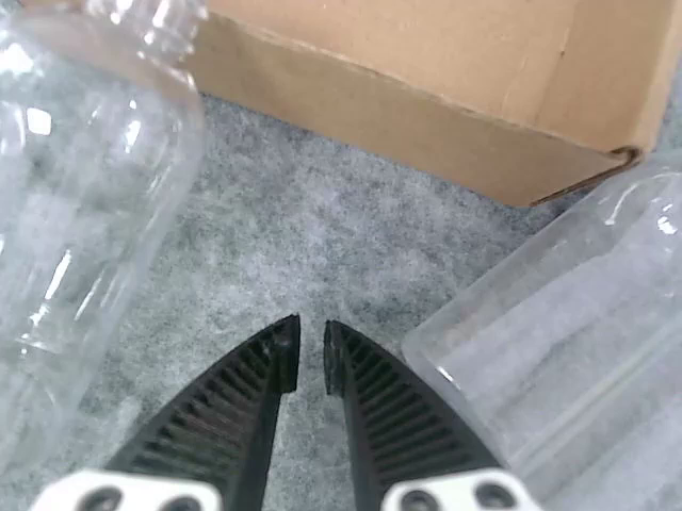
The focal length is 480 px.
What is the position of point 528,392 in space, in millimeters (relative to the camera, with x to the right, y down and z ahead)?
(52, 40, 143)

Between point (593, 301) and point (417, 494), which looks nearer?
point (417, 494)

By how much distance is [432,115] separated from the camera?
4.22 inches

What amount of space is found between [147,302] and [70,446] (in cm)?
4.4

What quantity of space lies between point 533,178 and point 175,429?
0.328 ft

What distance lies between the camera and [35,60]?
0.138m

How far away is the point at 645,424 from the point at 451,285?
0.234ft

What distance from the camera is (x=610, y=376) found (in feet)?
0.475

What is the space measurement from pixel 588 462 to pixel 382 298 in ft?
0.255

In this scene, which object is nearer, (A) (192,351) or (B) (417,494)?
(B) (417,494)

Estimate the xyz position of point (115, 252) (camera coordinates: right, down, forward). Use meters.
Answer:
(-0.068, -0.001, 0.139)

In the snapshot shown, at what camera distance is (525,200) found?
139mm

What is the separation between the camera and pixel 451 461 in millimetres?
83

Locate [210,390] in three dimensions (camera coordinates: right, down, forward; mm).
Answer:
(-28, 27, 96)

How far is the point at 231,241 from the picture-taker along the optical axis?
14.1cm

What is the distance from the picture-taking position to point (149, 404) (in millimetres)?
136

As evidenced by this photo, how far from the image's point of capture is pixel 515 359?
0.143m

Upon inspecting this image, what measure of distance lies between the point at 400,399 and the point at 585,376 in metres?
0.077

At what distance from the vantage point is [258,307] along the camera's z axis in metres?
0.140

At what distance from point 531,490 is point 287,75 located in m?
0.132
